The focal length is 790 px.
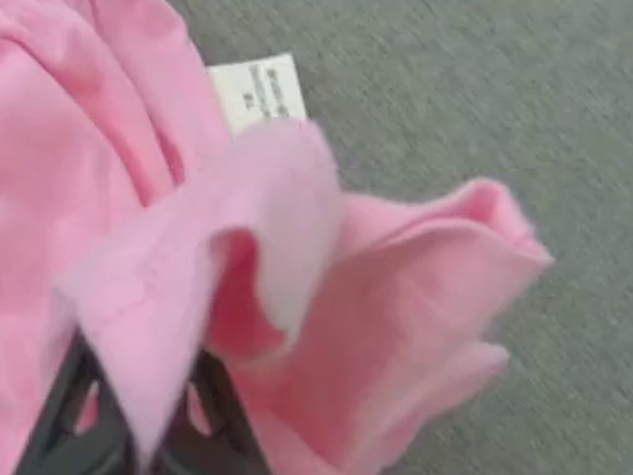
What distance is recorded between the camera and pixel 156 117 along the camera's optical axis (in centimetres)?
22.3

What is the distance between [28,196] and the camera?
19.5 cm

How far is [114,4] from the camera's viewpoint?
0.228 metres

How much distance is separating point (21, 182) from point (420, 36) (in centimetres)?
14.5

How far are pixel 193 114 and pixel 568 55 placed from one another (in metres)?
0.135

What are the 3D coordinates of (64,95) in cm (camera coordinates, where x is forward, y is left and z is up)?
(20.4, 6.7, 3.8)

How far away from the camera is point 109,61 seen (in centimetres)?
21.7

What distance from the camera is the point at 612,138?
28.2cm

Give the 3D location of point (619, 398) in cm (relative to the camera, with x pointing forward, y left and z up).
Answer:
(25.6, -8.6, -4.7)

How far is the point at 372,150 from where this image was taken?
0.845 ft

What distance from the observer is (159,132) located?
22.1cm

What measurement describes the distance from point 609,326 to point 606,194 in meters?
0.043

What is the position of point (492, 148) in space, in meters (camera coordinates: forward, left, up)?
(0.269, -0.054, 0.028)

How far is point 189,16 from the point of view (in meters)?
0.254

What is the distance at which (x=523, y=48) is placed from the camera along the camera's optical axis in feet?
0.931
